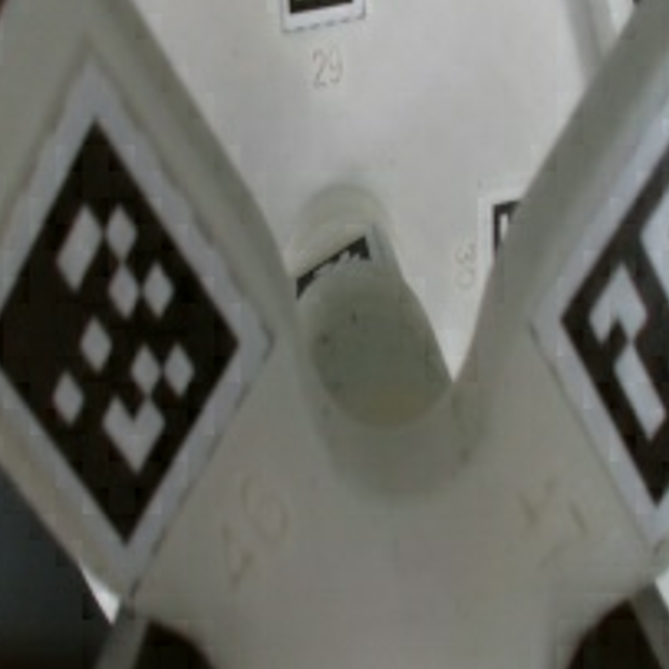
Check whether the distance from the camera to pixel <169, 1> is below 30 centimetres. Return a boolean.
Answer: True
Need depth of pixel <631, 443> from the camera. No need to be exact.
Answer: Approximately 6 centimetres
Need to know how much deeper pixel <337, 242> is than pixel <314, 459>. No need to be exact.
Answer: Approximately 9 centimetres
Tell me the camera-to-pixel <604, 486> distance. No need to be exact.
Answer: Approximately 6 centimetres
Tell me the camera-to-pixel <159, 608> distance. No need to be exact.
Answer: Approximately 7 centimetres
